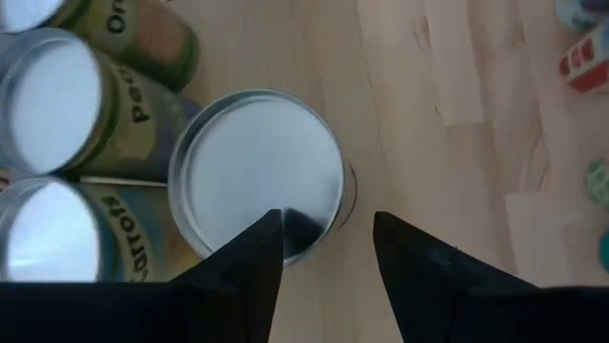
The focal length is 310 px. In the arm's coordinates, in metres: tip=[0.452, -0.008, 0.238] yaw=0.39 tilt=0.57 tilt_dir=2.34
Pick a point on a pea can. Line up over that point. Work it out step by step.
Pea can: at (93, 122)
Where the gripper would land: (335, 227)
Gap right in the image ≈ -0.101 m
Gap up in the image ≈ 0.045 m
Image right, in the arm's axes = (cos(yaw), sin(yaw)) = (cos(0.39), sin(0.39)) = (0.925, 0.380)
Image up, in the arm's axes = (-sin(yaw), cos(yaw)) = (-0.380, 0.925)
Move = gap right × image right + gap up × image up = -0.101 × (0.925, 0.380) + 0.045 × (-0.380, 0.925) = (-0.111, 0.003) m
Goal = tip + move = (0.452, -0.008) + (-0.111, 0.003) = (0.341, -0.005) m
Distance to move = √((-0.111)² + 0.003²) = 0.111 m
Lined up before the move (within 0.02 m)? 0.111 ≥ 0.02, so no
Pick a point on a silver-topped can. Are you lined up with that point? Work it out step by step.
Silver-topped can: at (88, 232)
Where the gripper would land: (335, 227)
Gap right in the image ≈ -0.103 m
Gap up in the image ≈ -0.002 m
Image right, in the arm's axes = (cos(yaw), sin(yaw)) = (cos(0.39), sin(0.39)) = (0.925, 0.380)
Image up, in the arm's axes = (-sin(yaw), cos(yaw)) = (-0.380, 0.925)
Move = gap right × image right + gap up × image up = -0.103 × (0.925, 0.380) + (-0.002) × (-0.380, 0.925) = (-0.095, -0.041) m
Goal = tip + move = (0.452, -0.008) + (-0.095, -0.041) = (0.357, -0.049) m
Distance to move = √((-0.095)² + (-0.041)²) = 0.103 m
Lined up (within 0.02 m)? 0.103 ≥ 0.02, so no
